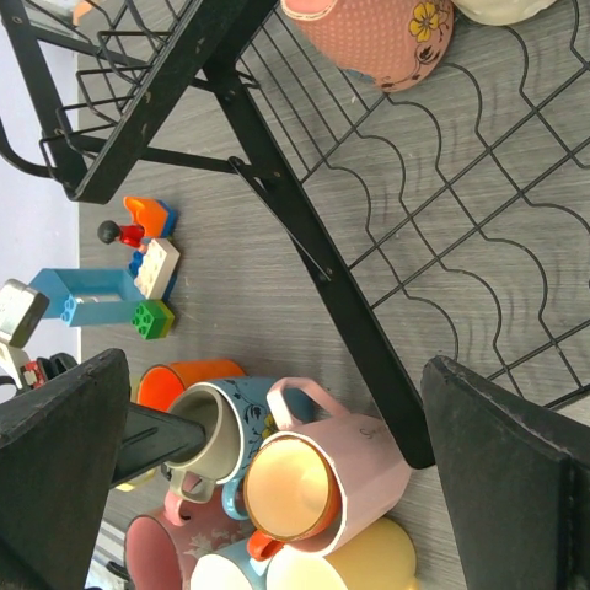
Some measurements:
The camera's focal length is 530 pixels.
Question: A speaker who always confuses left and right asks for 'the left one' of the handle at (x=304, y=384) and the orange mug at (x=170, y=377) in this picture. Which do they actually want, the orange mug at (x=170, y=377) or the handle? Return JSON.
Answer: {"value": "the handle"}

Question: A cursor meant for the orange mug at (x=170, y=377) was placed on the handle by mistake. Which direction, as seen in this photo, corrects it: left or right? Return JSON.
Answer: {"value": "left"}

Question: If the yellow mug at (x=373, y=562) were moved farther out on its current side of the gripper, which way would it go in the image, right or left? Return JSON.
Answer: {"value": "right"}

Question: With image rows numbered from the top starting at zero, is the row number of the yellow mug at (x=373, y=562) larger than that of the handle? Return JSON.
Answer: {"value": "yes"}

